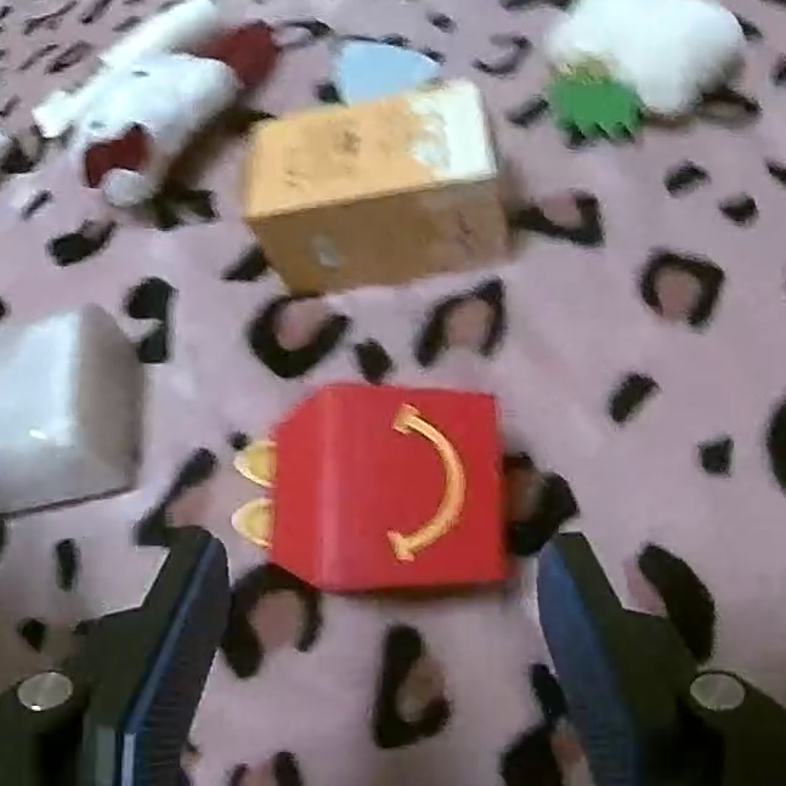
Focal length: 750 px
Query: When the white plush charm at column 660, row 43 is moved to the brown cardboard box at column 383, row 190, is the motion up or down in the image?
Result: down
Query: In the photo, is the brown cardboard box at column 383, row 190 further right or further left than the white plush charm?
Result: left
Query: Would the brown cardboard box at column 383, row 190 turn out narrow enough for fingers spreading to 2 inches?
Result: nope
